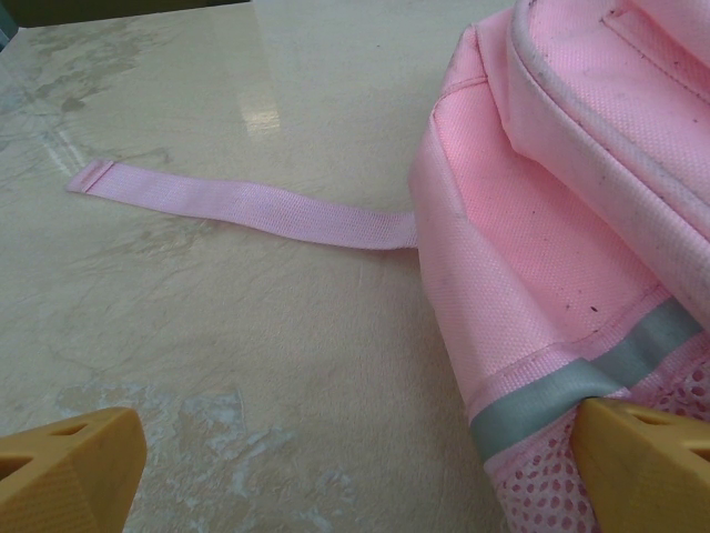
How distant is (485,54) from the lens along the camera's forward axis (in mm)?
134

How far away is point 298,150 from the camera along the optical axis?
23.6 cm

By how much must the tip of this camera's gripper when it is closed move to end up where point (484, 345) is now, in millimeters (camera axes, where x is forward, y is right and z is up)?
(5, 28, 17)

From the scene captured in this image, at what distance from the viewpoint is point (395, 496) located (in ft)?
0.439

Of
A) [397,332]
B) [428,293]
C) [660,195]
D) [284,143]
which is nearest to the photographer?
[660,195]

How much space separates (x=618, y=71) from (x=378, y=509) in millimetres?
137

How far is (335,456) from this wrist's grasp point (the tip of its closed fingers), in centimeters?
5.7

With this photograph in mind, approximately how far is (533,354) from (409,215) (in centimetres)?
11.7

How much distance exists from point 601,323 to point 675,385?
1.8cm

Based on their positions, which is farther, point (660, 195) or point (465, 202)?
point (465, 202)

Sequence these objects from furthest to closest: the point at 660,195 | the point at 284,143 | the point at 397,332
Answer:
the point at 284,143
the point at 397,332
the point at 660,195

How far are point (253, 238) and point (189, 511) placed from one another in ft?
0.366

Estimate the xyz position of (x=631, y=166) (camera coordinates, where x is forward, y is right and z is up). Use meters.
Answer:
(0.090, 0.059, 0.021)

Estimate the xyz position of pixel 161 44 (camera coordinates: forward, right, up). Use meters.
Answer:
(0.319, -0.140, 0.164)

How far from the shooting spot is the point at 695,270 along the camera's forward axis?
0.080 m

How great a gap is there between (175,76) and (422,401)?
265 millimetres

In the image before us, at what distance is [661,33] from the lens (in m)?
0.101

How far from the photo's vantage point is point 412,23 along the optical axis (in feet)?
1.025

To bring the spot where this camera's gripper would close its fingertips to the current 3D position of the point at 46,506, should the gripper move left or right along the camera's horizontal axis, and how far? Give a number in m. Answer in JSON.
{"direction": "left", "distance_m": 0.048}

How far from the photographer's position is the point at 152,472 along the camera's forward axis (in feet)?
0.471

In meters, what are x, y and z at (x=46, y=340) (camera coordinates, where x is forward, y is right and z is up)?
(0.174, -0.123, -0.030)

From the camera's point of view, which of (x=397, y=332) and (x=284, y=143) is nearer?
(x=397, y=332)

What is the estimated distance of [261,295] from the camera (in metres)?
0.183

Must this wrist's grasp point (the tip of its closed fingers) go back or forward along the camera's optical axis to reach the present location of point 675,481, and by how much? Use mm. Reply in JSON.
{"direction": "back", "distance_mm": 29}

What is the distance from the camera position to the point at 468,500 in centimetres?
13.2

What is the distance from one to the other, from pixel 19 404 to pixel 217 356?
0.240 ft
